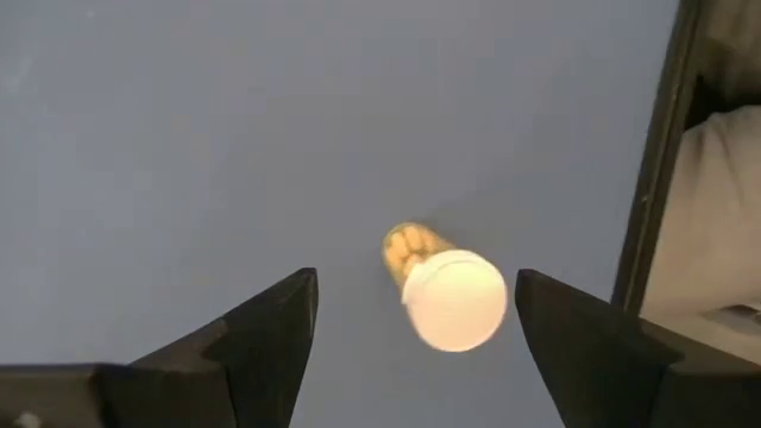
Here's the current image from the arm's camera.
Prompt: Is the small medicine bottle near 446,296 left or right of the gripper, and by how much?
Response: 7mm to the right

Prompt: Where along the depth axis is the small medicine bottle near 446,296, counting from the camera?
[A] 105mm
[B] 229mm
[C] 155mm
Response: A

